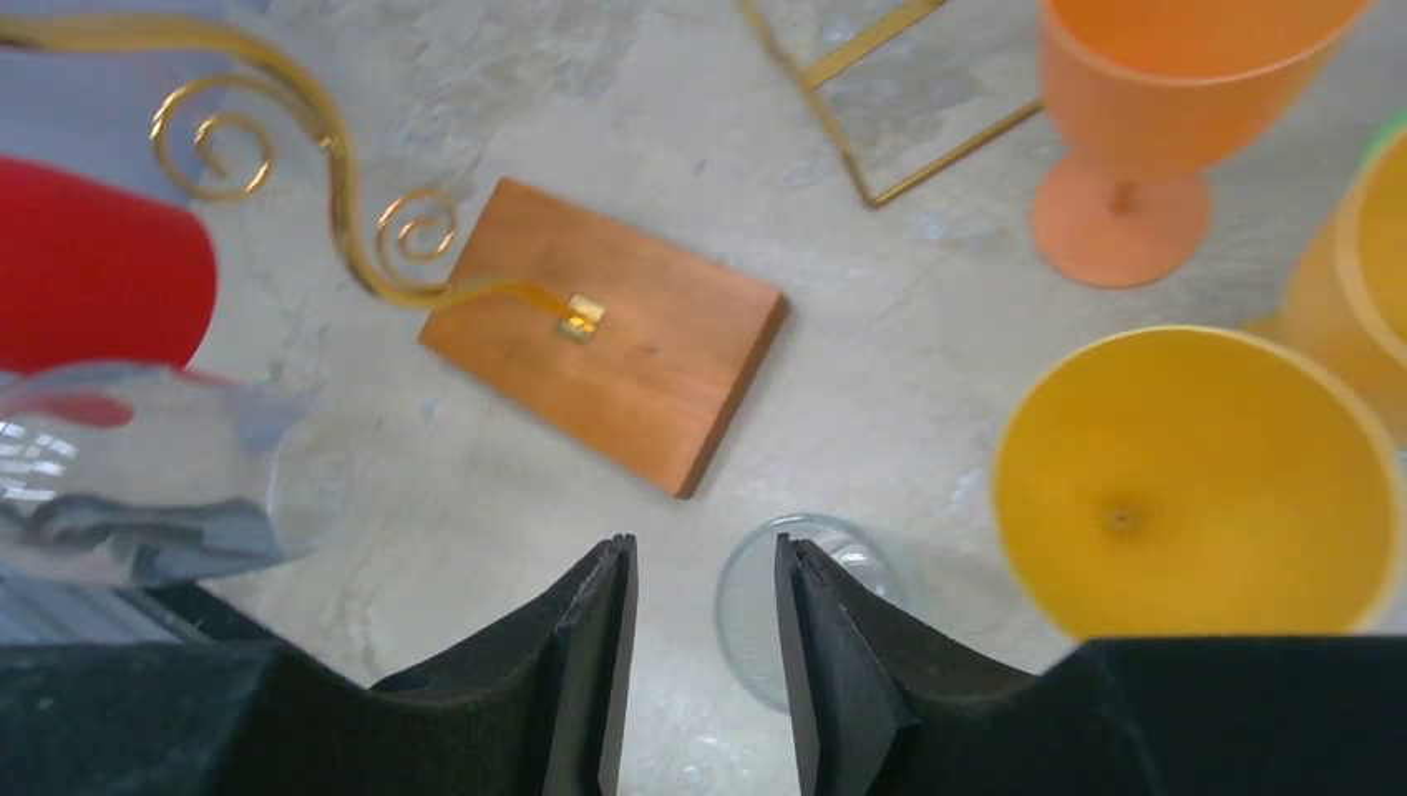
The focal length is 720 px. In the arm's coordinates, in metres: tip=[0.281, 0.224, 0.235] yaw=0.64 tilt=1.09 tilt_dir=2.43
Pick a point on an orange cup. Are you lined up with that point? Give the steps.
Orange cup: at (1115, 239)
Spot straight below the gripper: (886, 559)
Offset right in the picture ≈ 0.114 m
Offset up in the picture ≈ 0.142 m
Picture right, in the arm's axes = (cos(yaw), sin(yaw)) = (cos(0.64), sin(0.64)) = (0.802, 0.597)
Picture up, in the arm's axes = (-sin(yaw), cos(yaw)) = (-0.597, 0.802)
Move = offset right · picture right + offset up · picture up = 0.114 · (0.802, 0.597) + 0.142 · (-0.597, 0.802) = (0.007, 0.182) m
Target = tip + move = (0.281, 0.224) + (0.007, 0.182) = (0.288, 0.406) m
Distance to move = √(0.007² + 0.182²) = 0.182 m
Lined up (within 0.02 m)? 0.182 ≥ 0.02, so no
